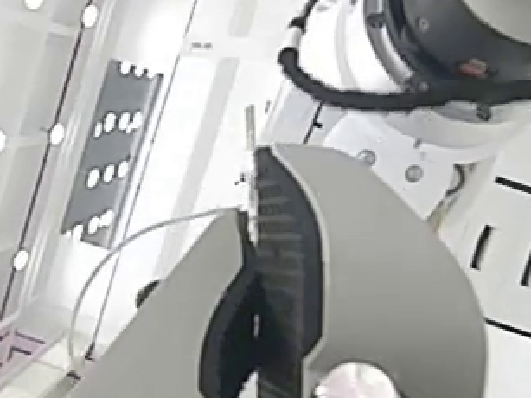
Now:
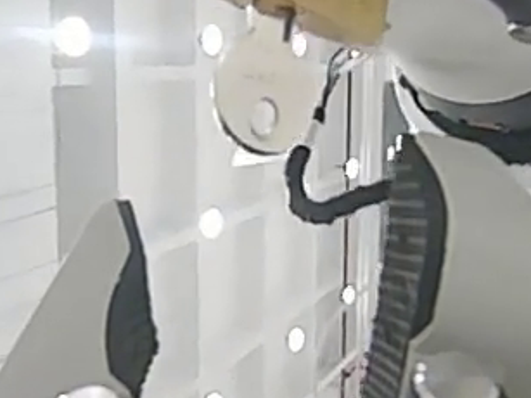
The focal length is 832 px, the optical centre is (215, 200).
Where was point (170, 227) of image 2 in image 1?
out of view
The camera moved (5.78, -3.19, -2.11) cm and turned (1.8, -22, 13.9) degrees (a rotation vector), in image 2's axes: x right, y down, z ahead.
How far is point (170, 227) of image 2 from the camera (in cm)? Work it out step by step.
In image 1: out of view, so can't triangulate
Depth: about 576.5 cm
